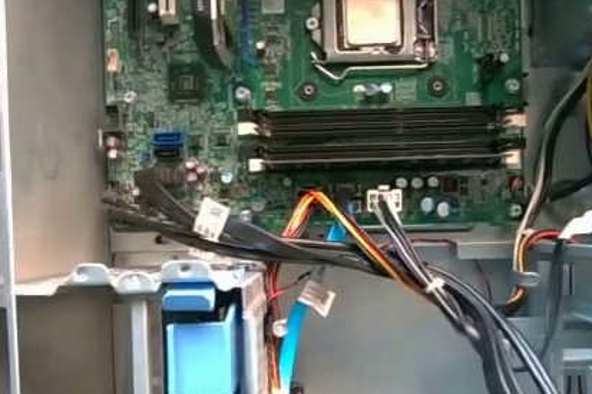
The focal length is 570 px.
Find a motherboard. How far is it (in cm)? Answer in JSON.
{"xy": [304, 40], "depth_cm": 33.0}
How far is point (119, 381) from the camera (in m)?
0.35
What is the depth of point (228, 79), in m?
0.33
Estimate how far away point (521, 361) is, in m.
0.26
